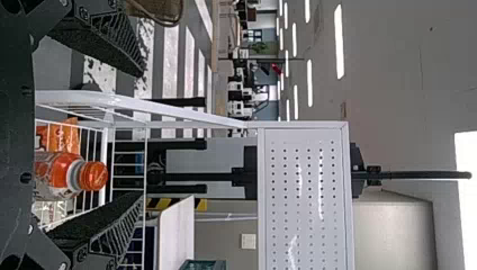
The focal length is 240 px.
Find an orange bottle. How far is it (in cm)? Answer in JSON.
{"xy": [66, 176], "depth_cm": 30.5}
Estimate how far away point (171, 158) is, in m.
2.184
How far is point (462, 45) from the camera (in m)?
1.732
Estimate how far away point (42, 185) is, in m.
0.295
